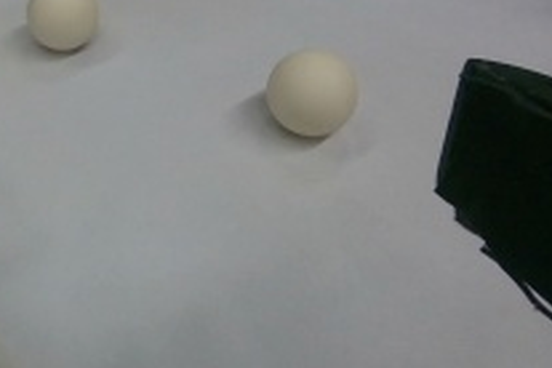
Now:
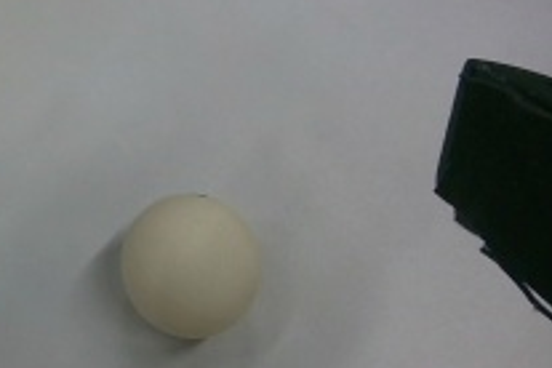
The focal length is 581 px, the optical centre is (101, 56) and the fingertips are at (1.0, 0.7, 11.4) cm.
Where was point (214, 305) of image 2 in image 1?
[327, 109]
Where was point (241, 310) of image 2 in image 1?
[344, 116]
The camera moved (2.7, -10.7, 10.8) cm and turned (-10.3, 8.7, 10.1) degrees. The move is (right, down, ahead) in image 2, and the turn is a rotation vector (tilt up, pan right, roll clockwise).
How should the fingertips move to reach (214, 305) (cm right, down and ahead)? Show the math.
Same point in image 1: (327, 109)
Lens distortion: small
Without the rotation = (327, 109) rotated by (10.3, -8.7, -10.1) degrees = (228, -27)
Parallax in y = -27 - 305 = -332 px
Pixels from centre = -27 - 56 = -83 px
Depth = (focal length * move down - pixels from centre * move ahead) / parallax = (581 * (-10.7) - (-83) * 10.8) / (-332) = (-6216.7 - (-896.4)) / (-332) = -5320.3 / (-332) = 16.0 cm
Right of the camera = (x - centre x) * depth / focal length = (214 - 101) * 16.0 / 581 = 3.1 cm
Down from the camera = (y - centre y) * depth / focal length = (305 - 56) * 16.0 / 581 = 6.9 cm
Offset = (right, down, depth) - fingertips = (3.1, 6.9, 16.0) - (1.0, 0.7, 11.4) = (2.1, 6.2, 4.6) cm
Between the fingers? no
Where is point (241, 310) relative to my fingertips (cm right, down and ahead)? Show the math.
Same point in image 1: (344, 116)
Lens distortion: small
Without the rotation = (344, 116) rotated by (10.3, -8.7, -10.1) degrees = (244, -23)
Parallax in y = -23 - 310 = -333 px
Pixels from centre = -23 - 56 = -79 px
Depth = (focal length * move down - pixels from centre * move ahead) / parallax = (581 * (-10.7) - (-79) * 10.8) / (-333) = (-6216.7 - (-853.2)) / (-333) = -5363.5 / (-333) = 16.1 cm
Right of the camera = (x - centre x) * depth / focal length = (241 - 101) * 16.1 / 581 = 3.9 cm
Down from the camera = (y - centre y) * depth / focal length = (310 - 56) * 16.1 / 581 = 7.0 cm
Offset = (right, down, depth) - fingertips = (3.9, 7.0, 16.1) - (1.0, 0.7, 11.4) = (2.9, 6.3, 4.7) cm
Between the fingers? no
